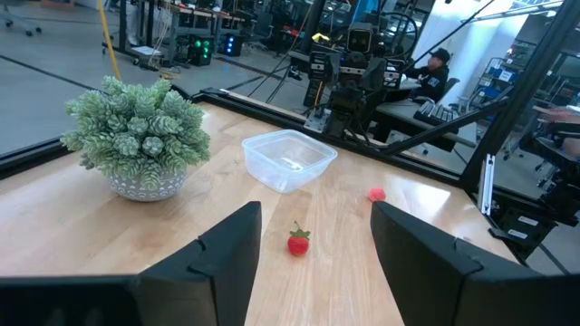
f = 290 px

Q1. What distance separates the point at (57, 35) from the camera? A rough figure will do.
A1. 3710 mm

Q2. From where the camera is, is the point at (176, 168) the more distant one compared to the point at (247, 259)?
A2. yes

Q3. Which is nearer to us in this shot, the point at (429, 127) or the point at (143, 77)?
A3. the point at (429, 127)

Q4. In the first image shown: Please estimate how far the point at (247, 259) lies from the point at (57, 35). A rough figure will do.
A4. 4995 mm

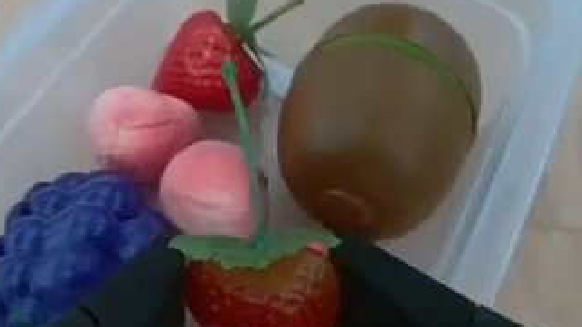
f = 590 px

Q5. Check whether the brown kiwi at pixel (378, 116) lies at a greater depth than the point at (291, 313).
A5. yes

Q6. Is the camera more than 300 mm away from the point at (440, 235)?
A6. no

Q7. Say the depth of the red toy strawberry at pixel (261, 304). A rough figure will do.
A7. 94 mm

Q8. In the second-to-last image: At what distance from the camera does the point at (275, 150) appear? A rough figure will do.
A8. 590 mm

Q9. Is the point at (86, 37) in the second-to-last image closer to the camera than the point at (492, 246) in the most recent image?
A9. no

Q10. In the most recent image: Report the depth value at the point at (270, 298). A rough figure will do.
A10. 94 mm

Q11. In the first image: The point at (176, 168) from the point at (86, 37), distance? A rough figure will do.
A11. 4906 mm

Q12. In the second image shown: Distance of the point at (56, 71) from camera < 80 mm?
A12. no

